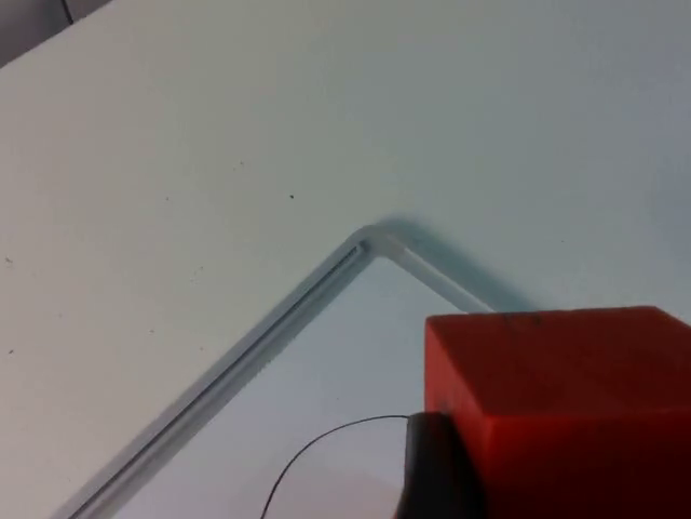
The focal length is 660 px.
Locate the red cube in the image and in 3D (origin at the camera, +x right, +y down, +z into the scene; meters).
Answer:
(561, 401), at (0.033, 0.020, 0.105)

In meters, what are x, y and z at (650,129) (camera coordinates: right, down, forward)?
(0.185, -0.087, 0.411)

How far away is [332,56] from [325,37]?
0.02m

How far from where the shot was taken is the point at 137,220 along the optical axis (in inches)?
13.95

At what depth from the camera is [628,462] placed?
3.95 inches

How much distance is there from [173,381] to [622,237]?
248mm

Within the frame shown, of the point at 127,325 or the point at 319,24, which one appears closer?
the point at 127,325

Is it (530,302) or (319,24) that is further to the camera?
(319,24)

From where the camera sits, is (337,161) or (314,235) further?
(337,161)

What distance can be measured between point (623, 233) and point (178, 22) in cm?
30.8

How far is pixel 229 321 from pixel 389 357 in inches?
3.14

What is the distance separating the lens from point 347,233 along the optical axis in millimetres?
356

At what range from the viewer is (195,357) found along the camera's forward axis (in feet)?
1.02

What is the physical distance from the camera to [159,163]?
37.6 cm

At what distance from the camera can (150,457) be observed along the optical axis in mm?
278

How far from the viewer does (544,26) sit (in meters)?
0.46

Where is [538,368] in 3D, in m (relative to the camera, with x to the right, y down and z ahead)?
(0.033, 0.017, 0.118)

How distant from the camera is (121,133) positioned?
386mm
